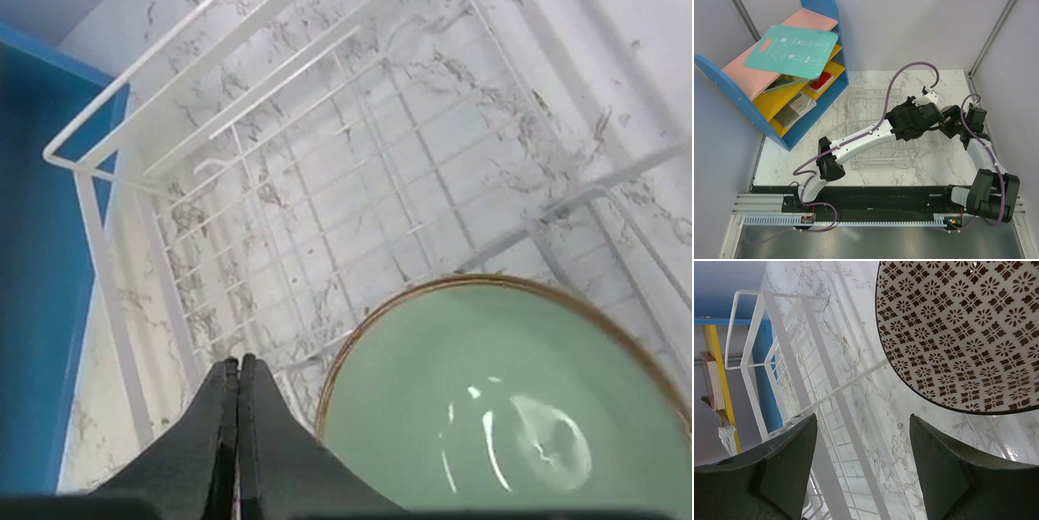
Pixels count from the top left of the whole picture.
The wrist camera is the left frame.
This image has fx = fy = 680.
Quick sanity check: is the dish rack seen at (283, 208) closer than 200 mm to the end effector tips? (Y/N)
N.
